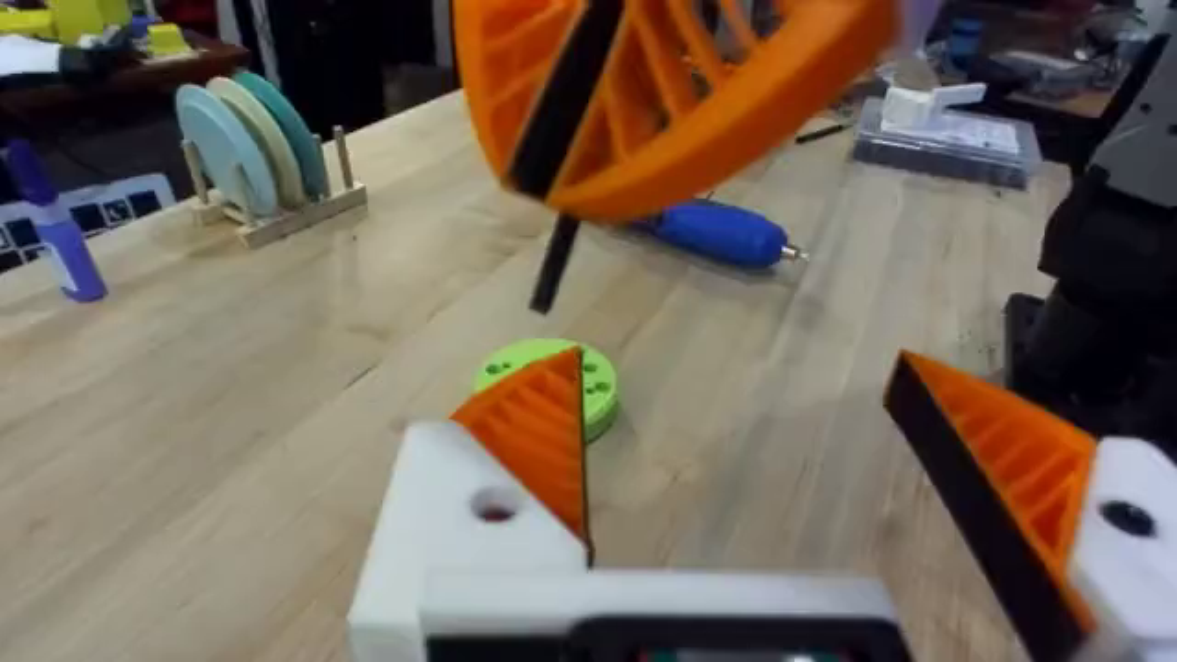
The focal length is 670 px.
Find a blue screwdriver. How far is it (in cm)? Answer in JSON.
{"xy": [725, 232], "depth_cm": 55.5}
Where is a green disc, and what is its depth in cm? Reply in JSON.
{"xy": [602, 392], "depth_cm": 41.1}
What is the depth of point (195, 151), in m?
0.572
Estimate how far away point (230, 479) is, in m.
0.362
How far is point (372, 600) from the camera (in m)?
0.106
